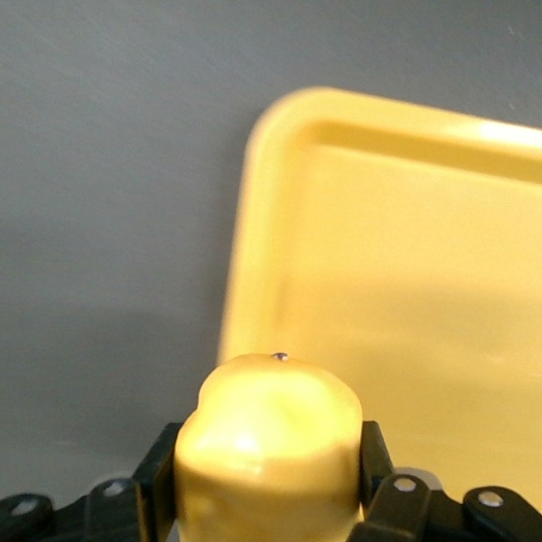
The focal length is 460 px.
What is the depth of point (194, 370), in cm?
28.1
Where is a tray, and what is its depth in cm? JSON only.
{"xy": [276, 130], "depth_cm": 22.4}
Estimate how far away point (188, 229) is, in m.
0.26
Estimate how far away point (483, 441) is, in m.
0.30
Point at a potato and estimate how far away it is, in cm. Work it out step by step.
Pixel: (268, 458)
Edges: (174, 462), (358, 462)
Size in pixels = 358 - 174 = 184 px
True size ≈ 5.4 cm
Depth = focal length · true size / size in pixels = 460 · 5.4 / 184 = 13.5 cm
